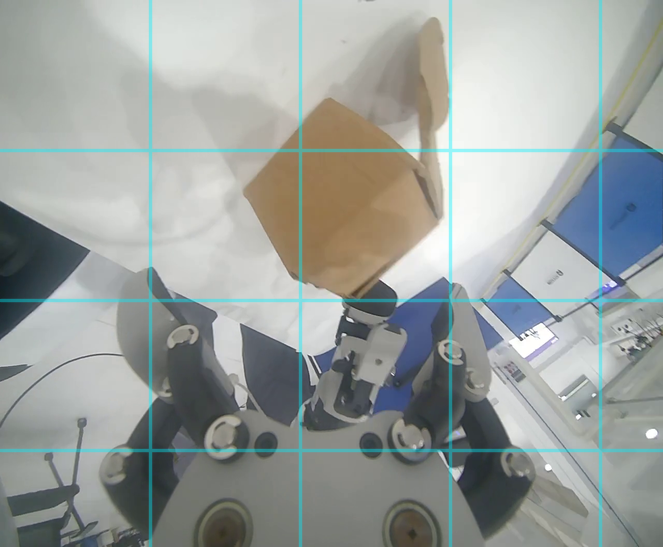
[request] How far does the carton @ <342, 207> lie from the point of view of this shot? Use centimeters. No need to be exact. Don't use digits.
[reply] Thirteen centimetres
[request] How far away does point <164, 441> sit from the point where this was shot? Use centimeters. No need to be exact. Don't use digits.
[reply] Eight centimetres
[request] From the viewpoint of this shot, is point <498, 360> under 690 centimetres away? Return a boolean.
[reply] True
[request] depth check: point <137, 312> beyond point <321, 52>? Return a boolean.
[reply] False
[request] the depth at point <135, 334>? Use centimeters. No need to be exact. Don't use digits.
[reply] Eight centimetres
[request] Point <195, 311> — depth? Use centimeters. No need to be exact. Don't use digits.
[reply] Eighty centimetres
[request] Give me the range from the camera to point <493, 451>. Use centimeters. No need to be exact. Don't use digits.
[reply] Seven centimetres
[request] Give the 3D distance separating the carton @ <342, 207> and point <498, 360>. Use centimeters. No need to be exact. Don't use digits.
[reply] Six hundred forty-eight centimetres
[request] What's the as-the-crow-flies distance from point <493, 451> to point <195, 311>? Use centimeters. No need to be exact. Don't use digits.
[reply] Eighty-seven centimetres
